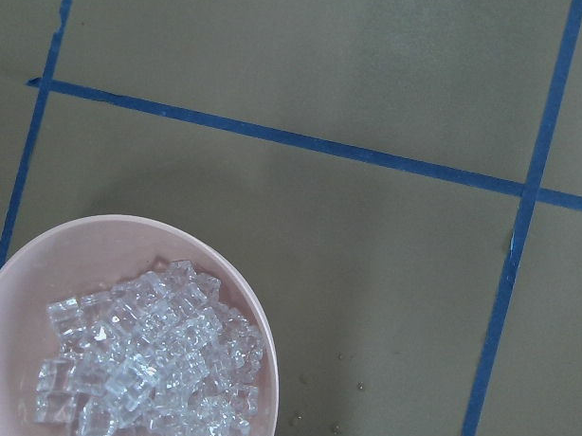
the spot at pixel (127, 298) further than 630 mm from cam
No.
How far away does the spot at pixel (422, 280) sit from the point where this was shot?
329 mm.
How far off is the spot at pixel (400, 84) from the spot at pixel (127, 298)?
258 mm.
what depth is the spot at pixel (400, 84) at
335 mm.
